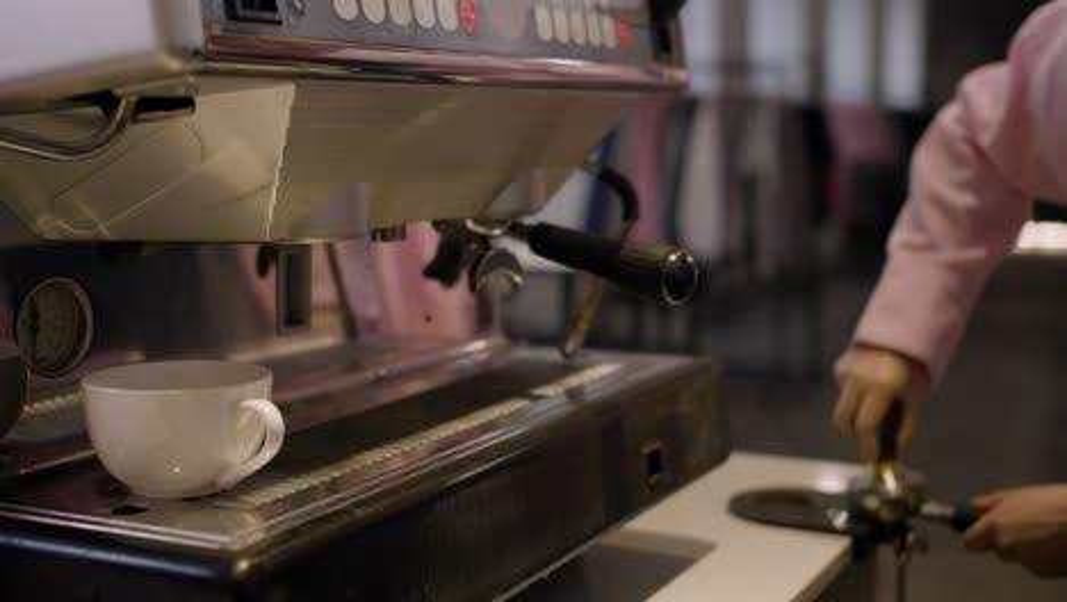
<question>I need to know if the white ceramic cup at column 183, row 425 is closer than 1700 millimetres to the camera.</question>
<answer>Yes.</answer>
<question>How far does the white ceramic cup at column 183, row 425 sit from the metal drip tray grate at column 329, row 473, in millimeters? Roughly is fine. Just the number.</question>
<answer>115</answer>
<question>From the camera, how far is the cup handle at column 267, row 443, in millimeters? Roughly is fine. Just the number.</question>
<answer>1064</answer>
<question>Need the farther of the portafilter handle at column 618, row 261 and point column 76, row 12 from the camera.</question>
<answer>portafilter handle at column 618, row 261</answer>
<question>What depth would a depth sensor at the camera report for the metal drip tray grate at column 329, row 473, in millimeters? Roughly is fine. Just the number.</question>
<answer>1125</answer>
<question>Between the cup handle at column 267, row 443 and point column 516, row 23, what's the distance, in millimeters? Roughly is fine. Just the number.</question>
<answer>295</answer>
<question>Who is nearer to the camera, point column 279, row 131 or point column 609, row 5?</question>
<answer>point column 279, row 131</answer>
